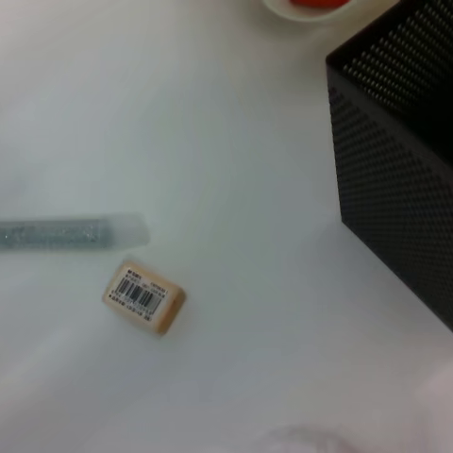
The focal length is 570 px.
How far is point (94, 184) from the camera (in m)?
0.300
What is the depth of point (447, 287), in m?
0.194
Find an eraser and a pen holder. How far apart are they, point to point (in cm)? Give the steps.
Eraser: at (138, 293), depth ≈ 25.6 cm
Pen holder: at (396, 75), depth ≈ 18.3 cm
Offset in the image plane ≈ 11.6 cm
Depth offset = 25.6 − 18.3 = 7.3 cm
Distance = √(offset in the image plane² + depth offset²) = √(11.6² + 7.3²) = 13.7 cm
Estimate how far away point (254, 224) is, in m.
0.265
